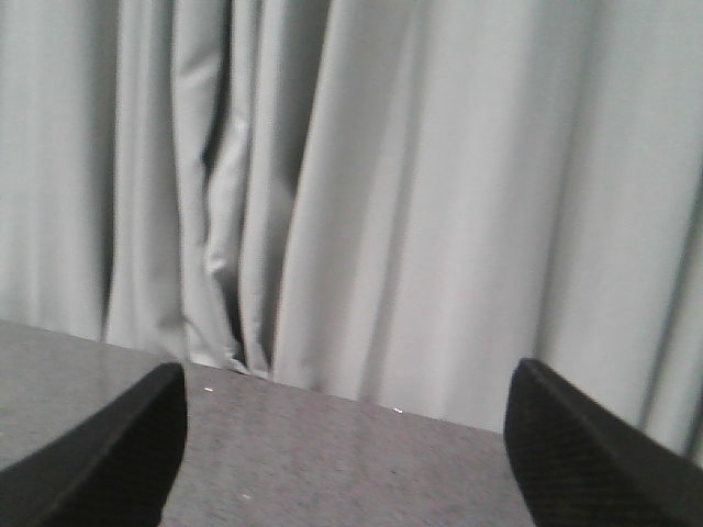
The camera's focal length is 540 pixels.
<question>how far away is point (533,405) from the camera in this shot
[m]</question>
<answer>0.102m</answer>
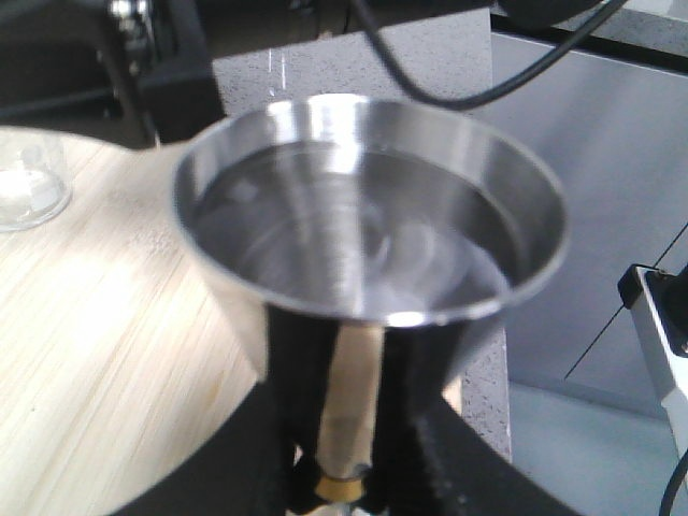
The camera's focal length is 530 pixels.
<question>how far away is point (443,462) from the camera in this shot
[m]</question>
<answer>0.074m</answer>
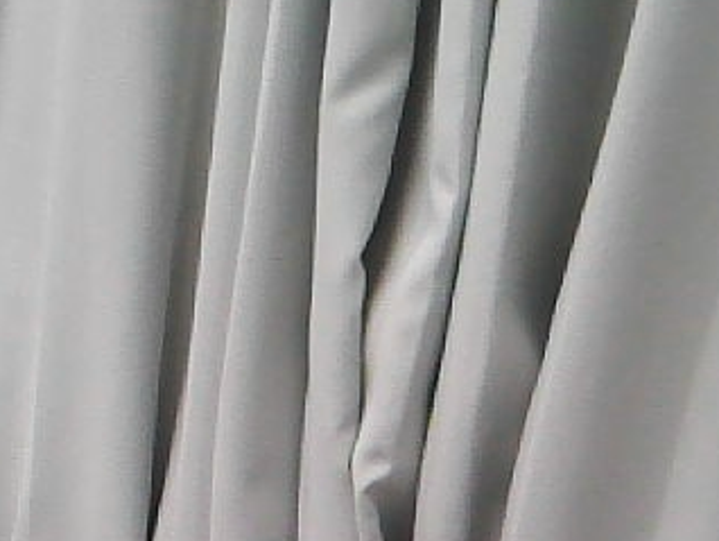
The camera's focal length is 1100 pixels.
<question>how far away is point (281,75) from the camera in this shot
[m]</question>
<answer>0.637m</answer>
